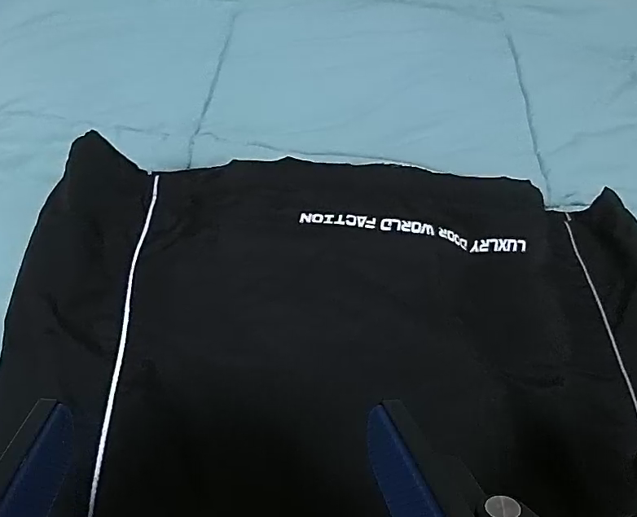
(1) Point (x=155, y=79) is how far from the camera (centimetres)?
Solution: 48.9
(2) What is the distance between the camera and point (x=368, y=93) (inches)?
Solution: 20.1
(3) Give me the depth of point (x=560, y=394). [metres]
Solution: 0.262
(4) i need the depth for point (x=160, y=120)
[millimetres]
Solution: 461
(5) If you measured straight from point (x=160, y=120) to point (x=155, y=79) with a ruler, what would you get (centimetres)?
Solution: 6.3
